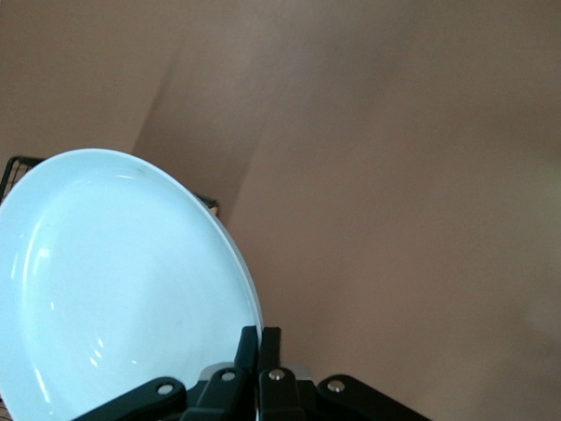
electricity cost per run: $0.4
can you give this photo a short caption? robot gripper at the edge of a dish
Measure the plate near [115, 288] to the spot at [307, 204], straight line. 41.0 centimetres
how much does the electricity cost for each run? $0.4
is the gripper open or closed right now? closed or nearly closed
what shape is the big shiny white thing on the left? round
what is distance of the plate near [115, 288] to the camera 20.0 centimetres
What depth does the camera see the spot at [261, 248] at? 58.6 centimetres
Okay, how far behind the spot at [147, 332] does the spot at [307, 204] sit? 38.7 centimetres
